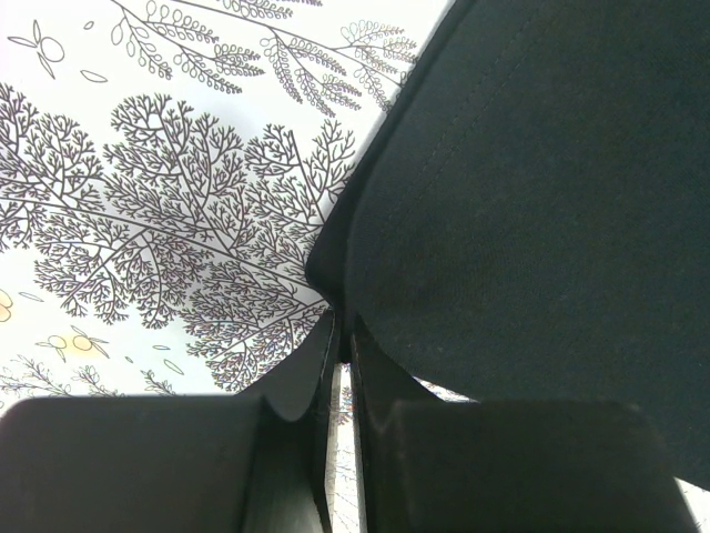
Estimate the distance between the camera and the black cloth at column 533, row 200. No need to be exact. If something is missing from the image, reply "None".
5 inches or so.

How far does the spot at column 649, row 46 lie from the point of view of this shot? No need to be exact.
Looks like 4 inches.

